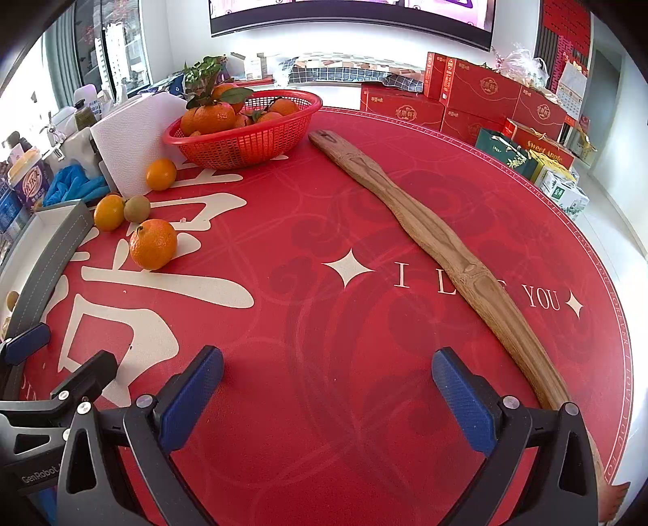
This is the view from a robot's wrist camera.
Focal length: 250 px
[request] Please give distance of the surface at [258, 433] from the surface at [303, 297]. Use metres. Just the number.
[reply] 0.075
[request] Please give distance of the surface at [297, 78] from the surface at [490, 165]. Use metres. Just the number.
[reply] 1.334
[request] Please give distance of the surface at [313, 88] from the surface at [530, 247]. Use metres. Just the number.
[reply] 1.471
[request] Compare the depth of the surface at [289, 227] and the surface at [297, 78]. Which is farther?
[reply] surface at [297, 78]
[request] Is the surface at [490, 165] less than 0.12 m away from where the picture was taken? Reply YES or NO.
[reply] NO.
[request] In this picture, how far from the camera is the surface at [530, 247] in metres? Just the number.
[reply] 0.163
